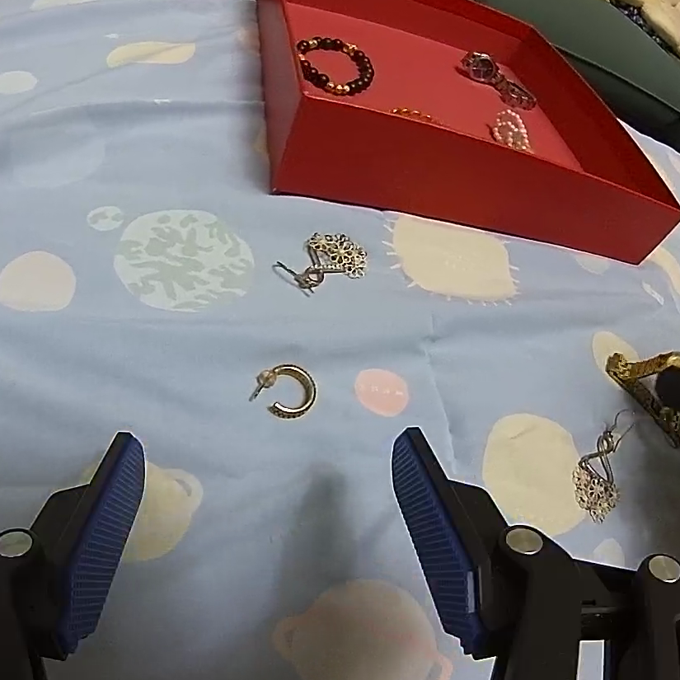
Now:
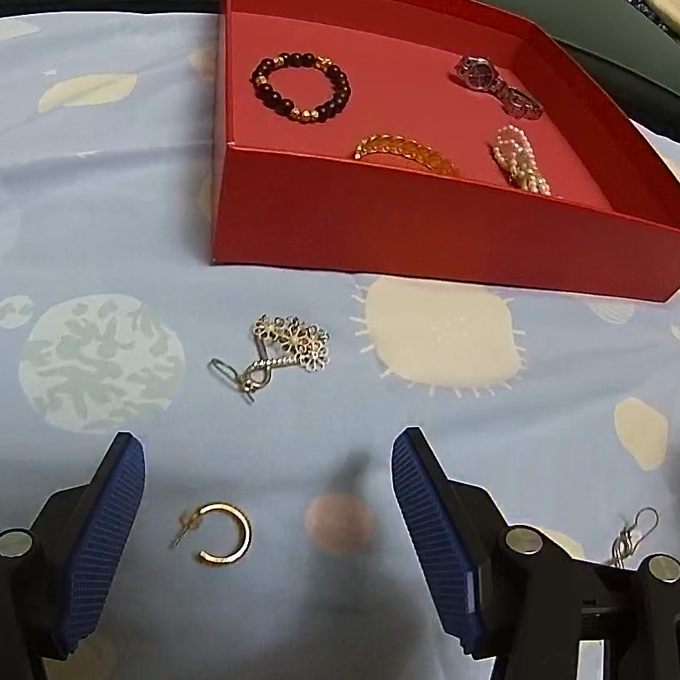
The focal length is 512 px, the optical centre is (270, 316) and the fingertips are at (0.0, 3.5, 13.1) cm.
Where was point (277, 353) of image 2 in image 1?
[327, 262]
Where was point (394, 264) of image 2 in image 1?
[416, 206]
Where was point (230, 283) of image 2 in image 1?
[286, 208]
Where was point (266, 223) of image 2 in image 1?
[317, 164]
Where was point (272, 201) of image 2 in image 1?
[329, 143]
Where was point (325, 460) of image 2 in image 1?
[370, 341]
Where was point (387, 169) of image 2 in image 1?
[420, 124]
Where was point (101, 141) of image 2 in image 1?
[172, 92]
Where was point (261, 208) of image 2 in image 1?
[319, 148]
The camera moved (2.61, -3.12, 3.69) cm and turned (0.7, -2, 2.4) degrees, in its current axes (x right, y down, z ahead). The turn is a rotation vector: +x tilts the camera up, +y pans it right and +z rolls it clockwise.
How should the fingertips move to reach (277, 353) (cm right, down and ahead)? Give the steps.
Same point in image 1: (327, 262)
Lens distortion: small
Without the rotation = (327, 262) rotated by (-0.7, 2, -2.4) degrees = (343, 265)
Disparity in y = 265 - 353 = -88 px
Pixels from centre = 265 - 316 = -51 px
Depth = (focal length × move down - pixels from centre × move ahead) / disparity = (512 × (-3.12) - (-51) × 3.69) / (-88) = (-1597.44 - (-188.19)) / (-88) = -1409.25 / (-88) = 16.0 cm
Right of the camera = (x - centre x) × depth / focal length = (277 - 270) × 16.0 / 512 = 0.2 cm
Down from the camera = (y - centre y) × depth / focal length = (353 - 316) × 16.0 / 512 = 1.2 cm
Offset = (right, down, depth) - fingertips = (0.2, 1.2, 16.0) - (0.0, 3.5, 13.1) = (0.2, -2.3, 2.9) cm
Between the fingers? no
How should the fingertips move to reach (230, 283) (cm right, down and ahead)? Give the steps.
Same point in image 1: (286, 208)
Lens distortion: small
Without the rotation = (286, 208) rotated by (-0.7, 2, -2.4) degrees = (299, 213)
Disparity in y = 213 - 283 = -70 px
Pixels from centre = 213 - 316 = -103 px
Depth = (focal length × move down - pixels from centre × move ahead) / disparity = (512 × (-3.12) - (-103) × 3.69) / (-70) = (-1597.44 - (-380.07)) / (-70) = -1217.37 / (-70) = 17.4 cm
Right of the camera = (x - centre x) × depth / focal length = (230 - 270) × 17.4 / 512 = -1.4 cm
Down from the camera = (y - centre y) × depth / focal length = (283 - 316) × 17.4 / 512 = -1.1 cm
Offset = (right, down, depth) - fingertips = (-1.4, -1.1, 17.4) - (0.0, 3.5, 13.1) = (-1.4, -4.6, 4.3) cm
Between the fingers? no
